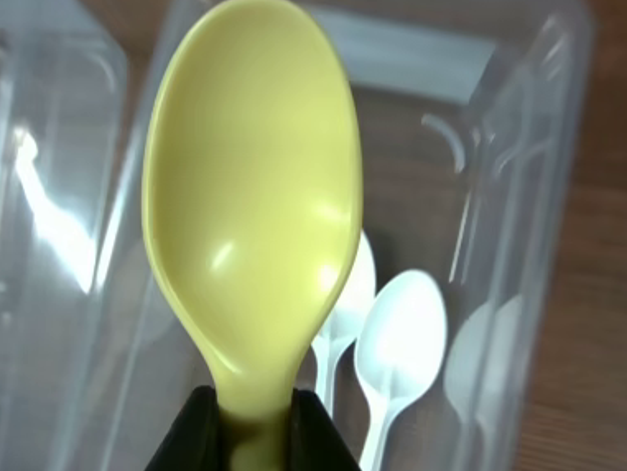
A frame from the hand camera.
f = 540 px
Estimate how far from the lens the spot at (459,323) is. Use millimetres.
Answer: 254
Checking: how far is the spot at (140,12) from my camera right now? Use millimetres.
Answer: 285
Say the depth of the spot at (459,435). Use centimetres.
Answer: 25.0
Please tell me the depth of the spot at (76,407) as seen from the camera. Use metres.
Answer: 0.269
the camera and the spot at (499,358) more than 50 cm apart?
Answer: no
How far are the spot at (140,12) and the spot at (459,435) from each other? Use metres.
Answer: 0.270
